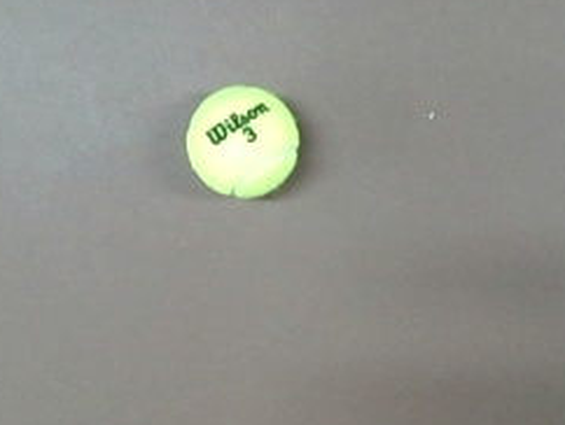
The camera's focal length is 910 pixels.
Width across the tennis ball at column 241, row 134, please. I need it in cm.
about 6.6 cm
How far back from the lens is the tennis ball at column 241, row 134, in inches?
about 21.1 in
